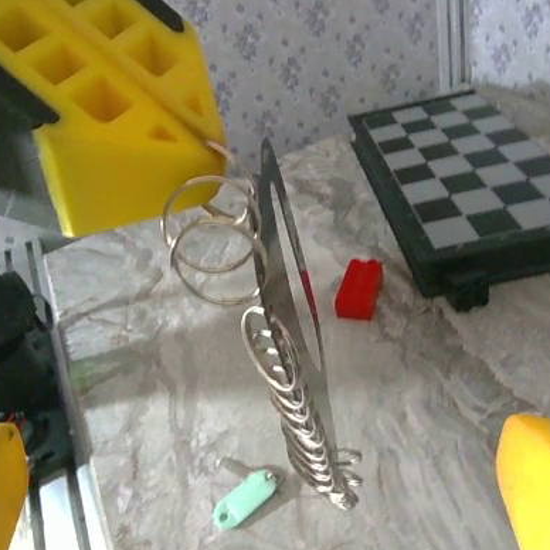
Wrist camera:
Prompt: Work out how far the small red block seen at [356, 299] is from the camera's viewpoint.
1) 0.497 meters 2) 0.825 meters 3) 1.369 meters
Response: 1) 0.497 meters

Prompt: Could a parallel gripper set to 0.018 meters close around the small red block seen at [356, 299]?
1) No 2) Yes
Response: 1) No

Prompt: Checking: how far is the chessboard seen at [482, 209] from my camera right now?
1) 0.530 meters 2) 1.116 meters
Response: 1) 0.530 meters

